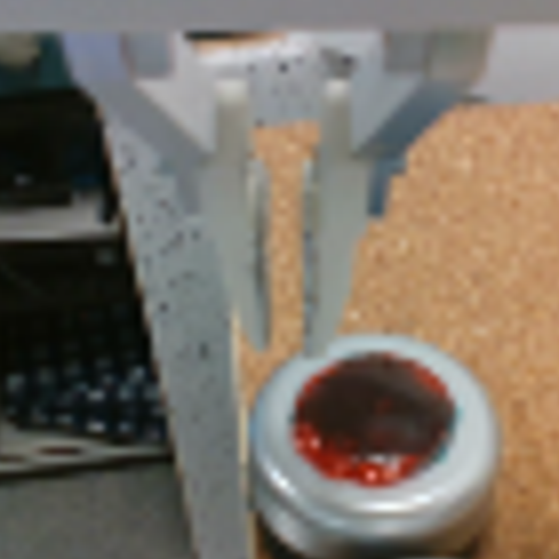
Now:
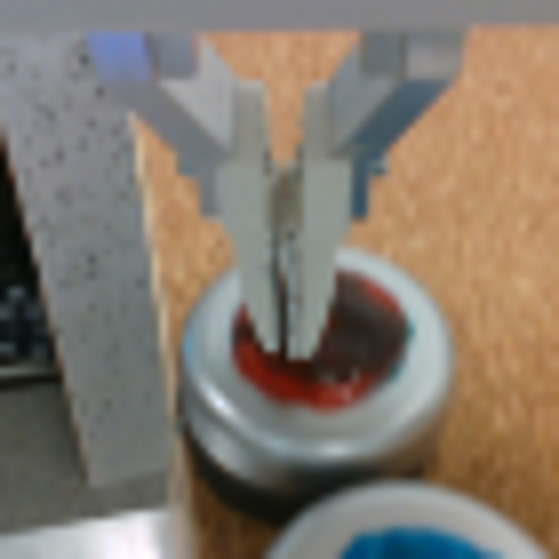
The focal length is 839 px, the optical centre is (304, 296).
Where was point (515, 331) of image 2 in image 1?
out of view
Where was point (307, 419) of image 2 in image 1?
[355, 496]
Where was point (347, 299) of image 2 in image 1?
[397, 385]
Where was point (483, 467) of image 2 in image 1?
[536, 554]
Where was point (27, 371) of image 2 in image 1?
[143, 450]
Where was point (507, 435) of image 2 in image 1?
out of view
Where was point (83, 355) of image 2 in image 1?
[195, 435]
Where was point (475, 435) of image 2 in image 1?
[530, 518]
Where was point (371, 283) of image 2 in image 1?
[421, 370]
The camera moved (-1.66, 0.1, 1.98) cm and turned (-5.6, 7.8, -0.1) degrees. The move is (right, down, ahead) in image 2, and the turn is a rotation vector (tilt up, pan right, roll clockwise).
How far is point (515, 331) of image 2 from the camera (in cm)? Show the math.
Same point in image 1: out of view, so can't triangulate
Depth by eye ≈ 25.5 cm
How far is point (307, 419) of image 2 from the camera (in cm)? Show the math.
Same point in image 1: (355, 496)
Lens distortion: small
Without the rotation = (355, 496) rotated by (5.6, -7.8, 0.1) degrees = (240, 411)
Parallax in x = 240 − 307 = -67 px
Pixels from centre = 240 − 304 = -64 px
Depth = (focal length × move right − pixels from centre × move ahead) ÷ parallax = (839 × (-1.66) − (-64) × 1.98) ÷ (-67) = (-1392.74 − (-126.72)) ÷ (-67) = -1266.02 ÷ (-67) = 18.9 cm
